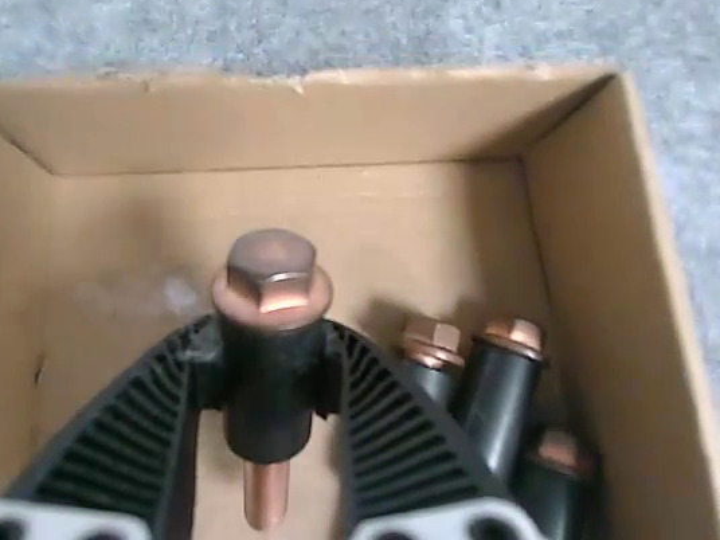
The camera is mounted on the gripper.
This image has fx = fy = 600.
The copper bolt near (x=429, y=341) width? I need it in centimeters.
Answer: 1.4 centimeters wide.
